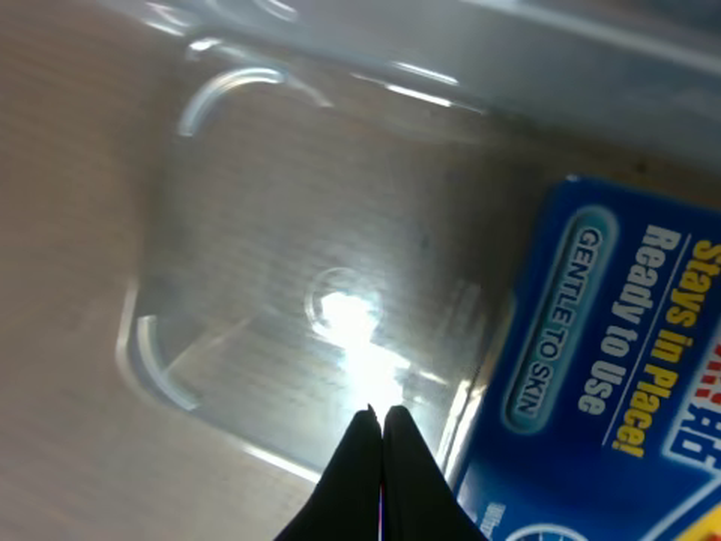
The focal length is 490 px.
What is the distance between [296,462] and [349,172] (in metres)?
0.087

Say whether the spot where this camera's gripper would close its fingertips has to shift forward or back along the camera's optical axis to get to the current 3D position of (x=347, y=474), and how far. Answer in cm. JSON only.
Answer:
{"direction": "back", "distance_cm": 2.8}

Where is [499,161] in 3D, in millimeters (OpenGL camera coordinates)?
(34, 26, -117)

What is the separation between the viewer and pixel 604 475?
0.300 ft

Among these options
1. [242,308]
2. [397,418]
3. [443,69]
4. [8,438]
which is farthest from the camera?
[8,438]

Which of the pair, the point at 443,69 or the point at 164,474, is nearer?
the point at 443,69

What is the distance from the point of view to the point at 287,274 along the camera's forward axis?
0.447ft

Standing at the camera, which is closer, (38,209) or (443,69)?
(443,69)

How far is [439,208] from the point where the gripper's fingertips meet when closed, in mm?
59

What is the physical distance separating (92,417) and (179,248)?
0.068 m

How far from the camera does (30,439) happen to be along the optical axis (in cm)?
17.2

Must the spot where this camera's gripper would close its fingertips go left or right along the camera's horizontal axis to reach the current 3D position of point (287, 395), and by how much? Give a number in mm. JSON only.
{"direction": "left", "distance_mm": 25}

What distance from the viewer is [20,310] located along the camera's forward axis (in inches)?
6.39

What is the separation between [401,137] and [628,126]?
0.173 feet

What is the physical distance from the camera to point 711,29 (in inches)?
4.00

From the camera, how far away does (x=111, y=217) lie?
147mm

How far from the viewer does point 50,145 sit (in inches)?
5.84

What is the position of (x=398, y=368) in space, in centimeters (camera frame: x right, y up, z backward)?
(1.1, -2.7, -13.3)

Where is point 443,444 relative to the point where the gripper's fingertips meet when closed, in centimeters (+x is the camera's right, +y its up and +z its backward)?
(1.9, -1.3, -3.9)

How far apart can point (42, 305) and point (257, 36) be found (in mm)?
109

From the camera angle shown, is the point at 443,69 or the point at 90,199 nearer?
the point at 443,69

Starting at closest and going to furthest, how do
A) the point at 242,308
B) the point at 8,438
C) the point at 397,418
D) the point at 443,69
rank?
the point at 397,418
the point at 443,69
the point at 242,308
the point at 8,438

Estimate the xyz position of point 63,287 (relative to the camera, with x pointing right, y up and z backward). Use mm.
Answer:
(-93, -5, -156)

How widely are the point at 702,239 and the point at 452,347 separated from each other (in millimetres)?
63

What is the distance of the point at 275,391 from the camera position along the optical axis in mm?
144

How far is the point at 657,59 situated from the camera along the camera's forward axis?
105 millimetres

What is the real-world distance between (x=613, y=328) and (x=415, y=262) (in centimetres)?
5.2
